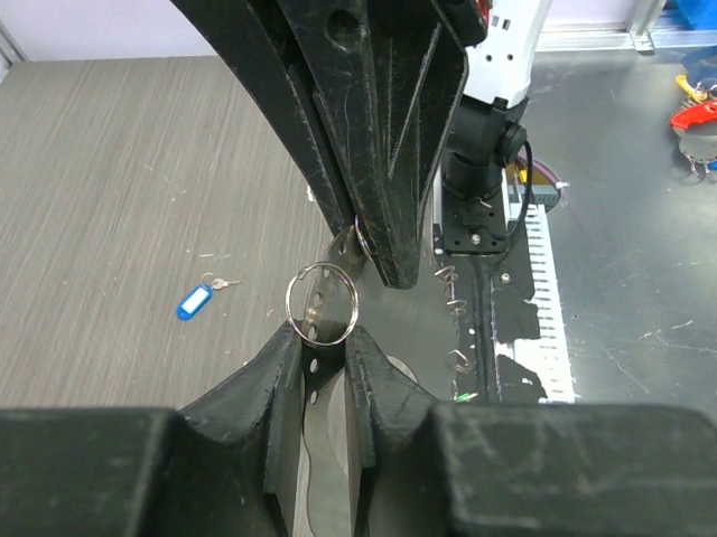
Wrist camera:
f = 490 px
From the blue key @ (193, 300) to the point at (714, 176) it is 0.618 metres.
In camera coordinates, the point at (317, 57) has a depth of 0.115 metres.
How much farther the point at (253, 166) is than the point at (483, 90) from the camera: 0.189 metres.
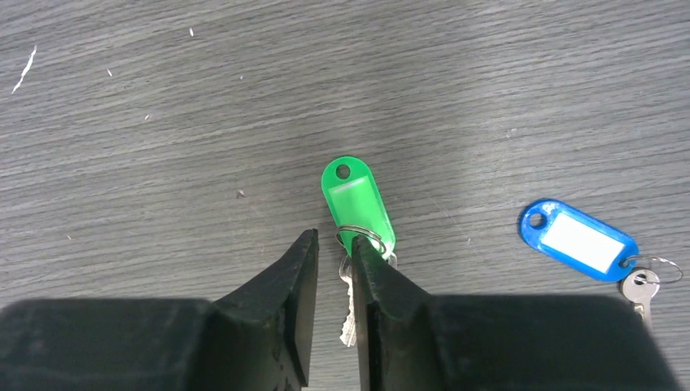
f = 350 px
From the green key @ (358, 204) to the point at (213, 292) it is 0.087 metres.
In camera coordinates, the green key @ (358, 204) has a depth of 0.145 metres.
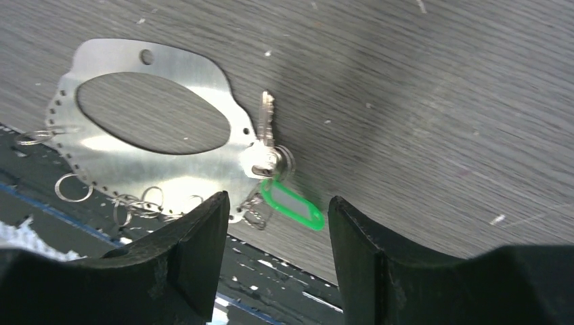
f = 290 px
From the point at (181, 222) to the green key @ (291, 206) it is 0.095 metres.
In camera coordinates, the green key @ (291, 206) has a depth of 0.190 metres.
